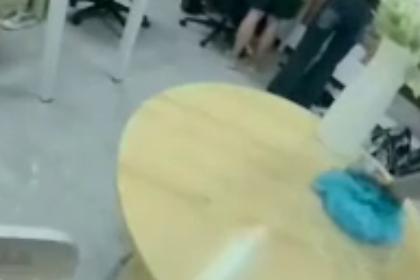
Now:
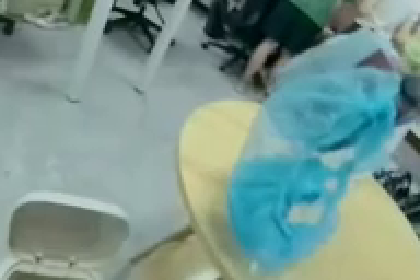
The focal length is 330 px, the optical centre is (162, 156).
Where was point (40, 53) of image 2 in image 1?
[9, 56]
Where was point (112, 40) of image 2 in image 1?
[83, 31]
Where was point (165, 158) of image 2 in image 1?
hidden
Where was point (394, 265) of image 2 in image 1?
[391, 252]
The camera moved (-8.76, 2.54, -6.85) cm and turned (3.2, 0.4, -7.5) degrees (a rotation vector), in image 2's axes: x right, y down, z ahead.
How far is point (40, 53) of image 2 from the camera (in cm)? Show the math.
Same point in image 1: (9, 56)
Lens distortion: too large to triangulate
Depth ≈ 181.1 cm
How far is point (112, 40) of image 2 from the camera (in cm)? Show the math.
Same point in image 1: (83, 31)
Lens distortion: too large to triangulate
Depth ≈ 233.5 cm
